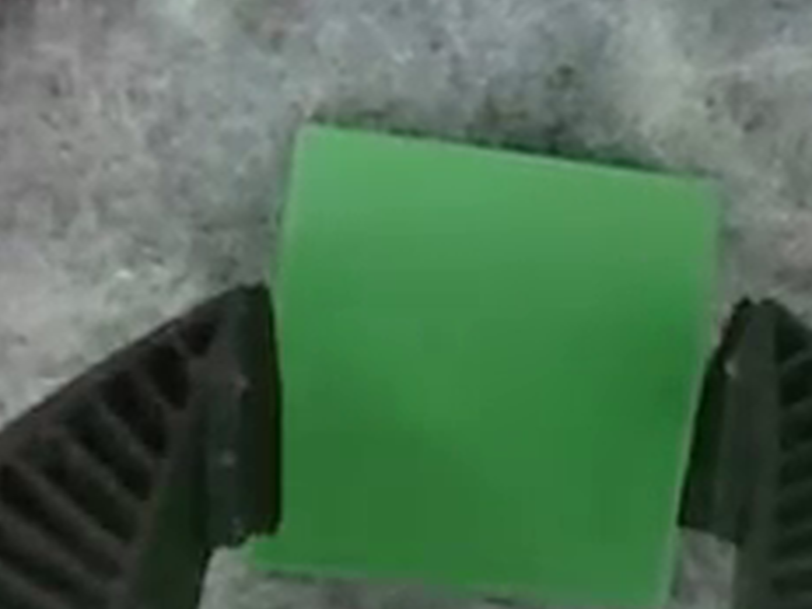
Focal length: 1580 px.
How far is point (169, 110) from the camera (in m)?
0.139
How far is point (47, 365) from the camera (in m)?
0.138
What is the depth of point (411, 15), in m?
0.140
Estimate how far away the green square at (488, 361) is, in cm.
12.9
